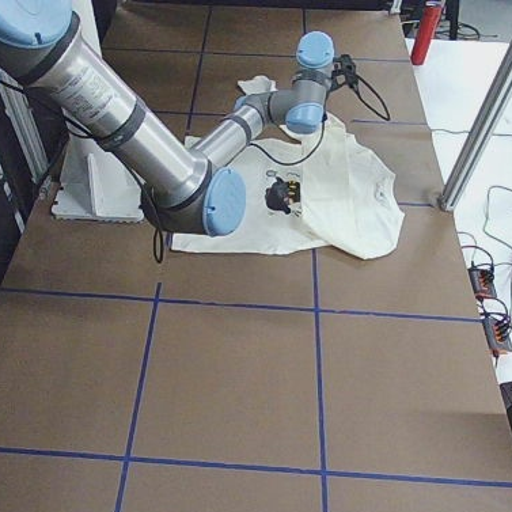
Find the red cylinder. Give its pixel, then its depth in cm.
(429, 22), 195.3 cm
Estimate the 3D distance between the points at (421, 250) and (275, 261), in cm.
40.2
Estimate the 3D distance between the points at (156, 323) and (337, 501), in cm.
56.8
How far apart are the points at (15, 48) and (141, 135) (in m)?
0.198
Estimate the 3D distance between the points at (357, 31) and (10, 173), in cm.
153.6
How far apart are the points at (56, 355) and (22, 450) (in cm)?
22.9
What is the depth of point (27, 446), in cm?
103.6
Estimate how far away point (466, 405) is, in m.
1.090
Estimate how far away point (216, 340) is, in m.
1.184
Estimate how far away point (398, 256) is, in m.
1.347
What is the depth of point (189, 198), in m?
0.818
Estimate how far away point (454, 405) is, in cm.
109.2
